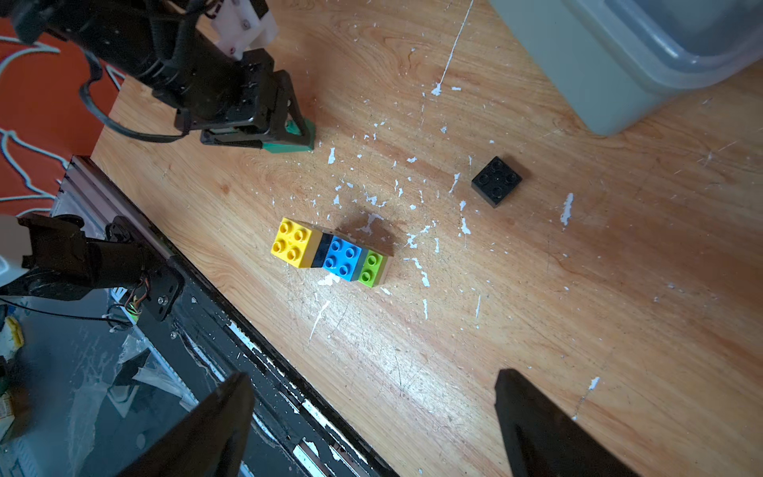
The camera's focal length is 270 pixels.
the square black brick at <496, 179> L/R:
right
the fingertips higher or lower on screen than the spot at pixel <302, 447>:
higher
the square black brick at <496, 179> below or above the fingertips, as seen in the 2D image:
above
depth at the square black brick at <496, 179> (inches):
9.8
